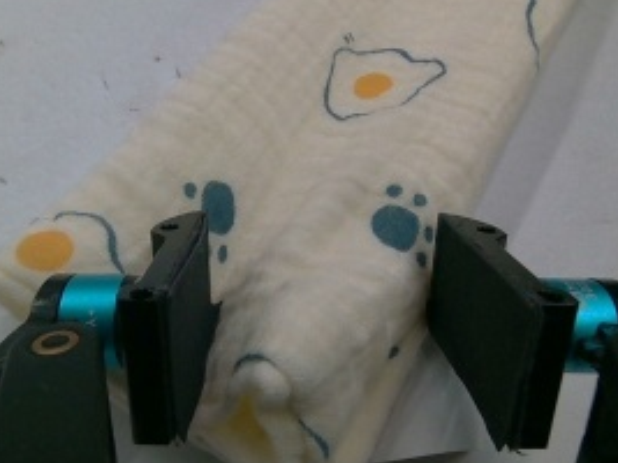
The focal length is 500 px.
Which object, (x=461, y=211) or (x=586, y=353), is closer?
(x=586, y=353)

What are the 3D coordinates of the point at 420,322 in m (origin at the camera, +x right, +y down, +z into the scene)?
(0.021, 0.017, 0.098)

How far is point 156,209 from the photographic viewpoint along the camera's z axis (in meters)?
0.098

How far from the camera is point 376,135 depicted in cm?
11.6

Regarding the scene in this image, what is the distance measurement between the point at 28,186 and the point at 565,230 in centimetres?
13.9

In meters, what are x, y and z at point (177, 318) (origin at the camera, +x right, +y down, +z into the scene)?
(-0.019, 0.013, 0.072)

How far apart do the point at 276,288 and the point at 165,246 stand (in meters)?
0.021

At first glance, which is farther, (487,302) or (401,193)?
(401,193)

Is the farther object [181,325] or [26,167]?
[26,167]

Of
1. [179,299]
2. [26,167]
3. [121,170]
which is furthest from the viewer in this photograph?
[26,167]

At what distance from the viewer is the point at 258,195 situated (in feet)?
0.360

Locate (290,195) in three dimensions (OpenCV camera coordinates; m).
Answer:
(-0.004, -0.008, 0.109)

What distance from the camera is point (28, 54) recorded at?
13.9 centimetres

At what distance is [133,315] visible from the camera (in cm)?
6.8

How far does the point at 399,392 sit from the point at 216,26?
11.9 centimetres

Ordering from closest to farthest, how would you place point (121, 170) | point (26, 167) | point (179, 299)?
1. point (179, 299)
2. point (121, 170)
3. point (26, 167)

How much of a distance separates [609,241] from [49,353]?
0.447 feet

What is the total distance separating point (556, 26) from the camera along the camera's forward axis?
0.506 ft

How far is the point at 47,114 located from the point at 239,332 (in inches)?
3.44

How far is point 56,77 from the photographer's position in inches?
5.37

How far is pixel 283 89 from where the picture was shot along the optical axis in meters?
0.128

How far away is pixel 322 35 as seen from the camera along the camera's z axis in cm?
14.4
